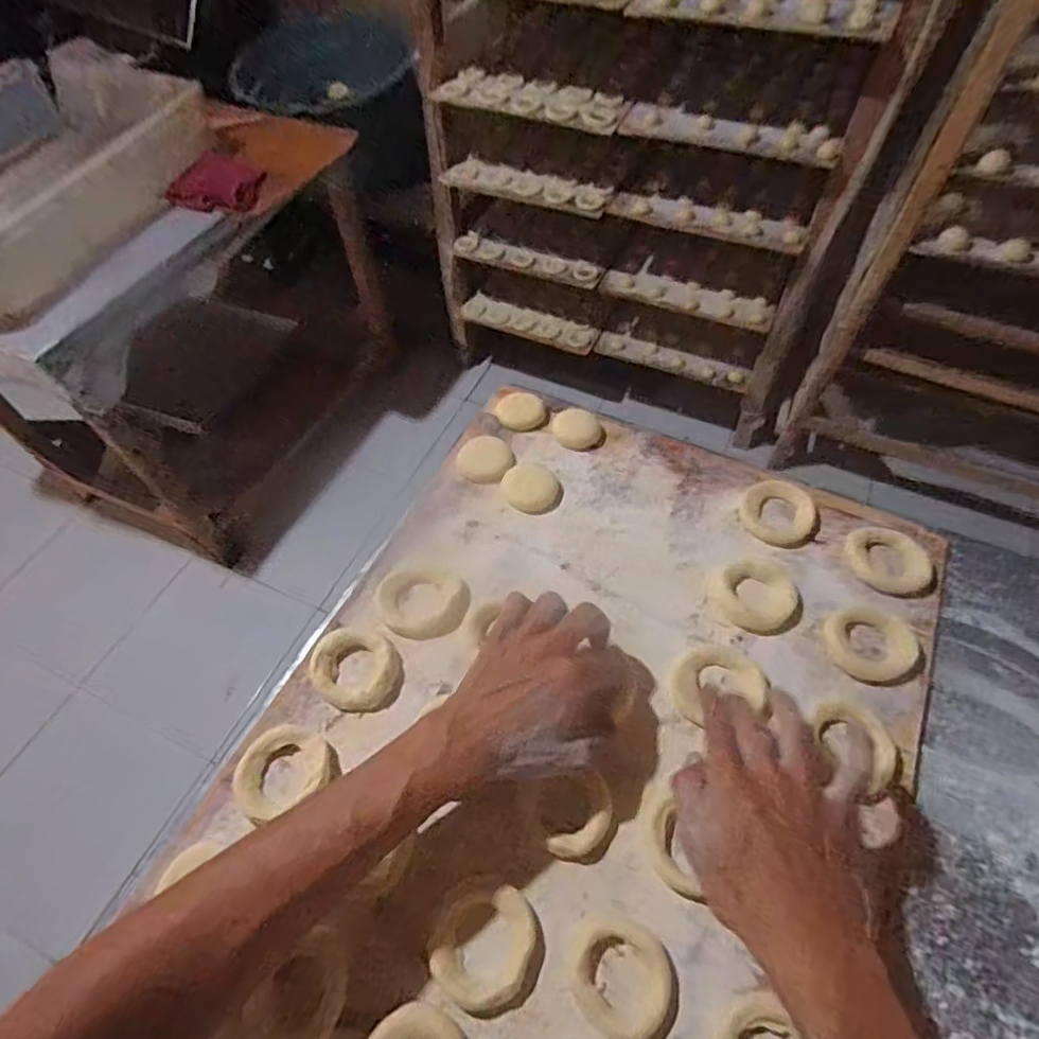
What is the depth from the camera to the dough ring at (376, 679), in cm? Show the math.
Opposite edges: (308, 671), (403, 671)
Physical size across the line of sight ≈ 7.1 cm
Size in pixels = 403 - 308 = 95 px
Focal length ≈ 590 px
Distance = focal length · physical size / size in pixels = 590 · 7.1 / 95 = 44.1 cm
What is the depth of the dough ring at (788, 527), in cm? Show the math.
Opposite edges: (738, 513), (818, 513)
Physical size across the line of sight ≈ 6.9 cm
Size in pixels = 818 - 738 = 80 px
Distance = focal length · physical size / size in pixels = 590 · 6.9 / 80 = 50.9 cm
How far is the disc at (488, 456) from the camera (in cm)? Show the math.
Opposite edges: (454, 460), (514, 460)
Physical size across the line of sight ≈ 5.6 cm
Size in pixels = 514 - 454 = 60 px
Distance = focal length · physical size / size in pixels = 590 · 5.6 / 60 = 55.1 cm
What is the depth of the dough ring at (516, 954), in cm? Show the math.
Opposite edges: (485, 888), (485, 1018)
Physical size across the line of sight ≈ 7.8 cm
Size in pixels = 1018 - 888 = 130 px
Distance = focal length · physical size / size in pixels = 590 · 7.8 / 130 = 35.4 cm
